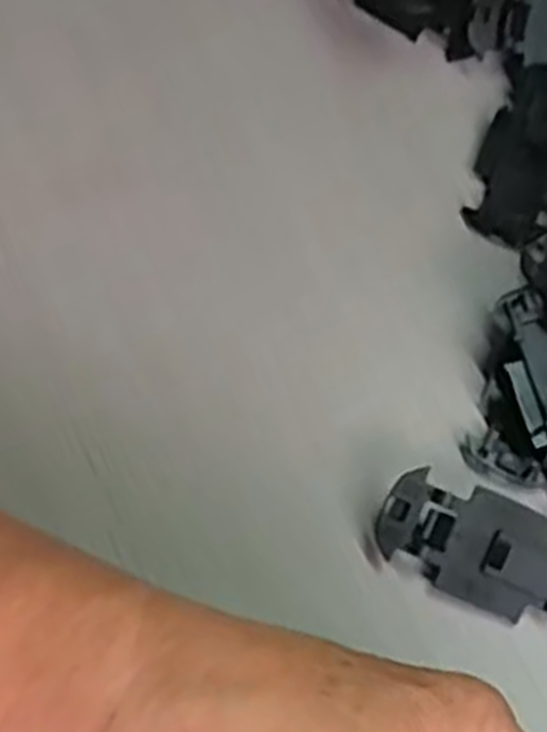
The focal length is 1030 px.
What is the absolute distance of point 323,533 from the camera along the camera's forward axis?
28.5 centimetres

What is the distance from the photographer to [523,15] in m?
0.357

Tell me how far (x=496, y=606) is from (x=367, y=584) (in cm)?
3.5

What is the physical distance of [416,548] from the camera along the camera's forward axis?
27.4cm

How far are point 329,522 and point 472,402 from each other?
5.6 centimetres

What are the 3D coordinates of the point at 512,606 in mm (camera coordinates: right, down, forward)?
(65, 65, 271)

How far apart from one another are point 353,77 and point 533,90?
0.060 metres

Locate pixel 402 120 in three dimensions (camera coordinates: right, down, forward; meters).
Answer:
(0.042, -0.079, 0.351)

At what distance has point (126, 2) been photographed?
0.367 metres

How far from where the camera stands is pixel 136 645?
0.626ft

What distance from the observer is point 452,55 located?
1.194 ft

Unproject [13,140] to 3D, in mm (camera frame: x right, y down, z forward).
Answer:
(-84, -72, 351)

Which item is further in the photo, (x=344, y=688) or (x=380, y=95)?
(x=380, y=95)

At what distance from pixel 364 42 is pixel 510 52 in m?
0.049

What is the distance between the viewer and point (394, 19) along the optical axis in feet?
1.193

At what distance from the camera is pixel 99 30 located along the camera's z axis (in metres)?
0.364

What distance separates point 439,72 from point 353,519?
0.163 meters

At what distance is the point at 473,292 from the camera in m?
0.320
